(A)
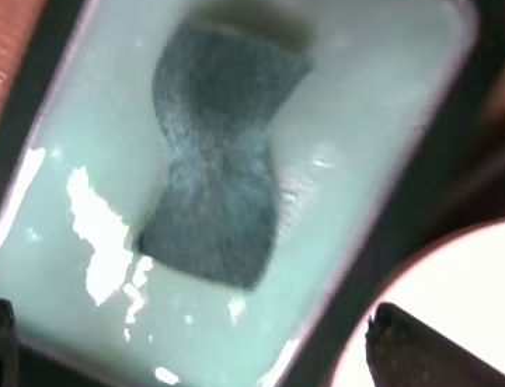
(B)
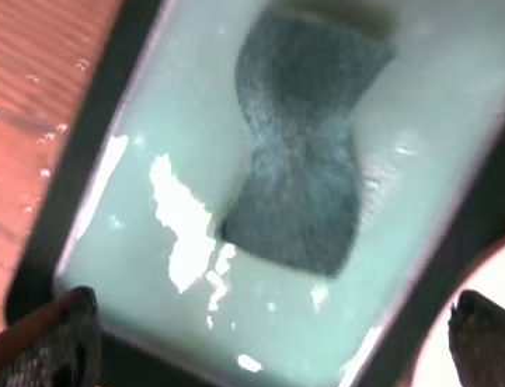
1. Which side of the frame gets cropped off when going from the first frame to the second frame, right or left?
right
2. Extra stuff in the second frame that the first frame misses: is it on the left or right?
left
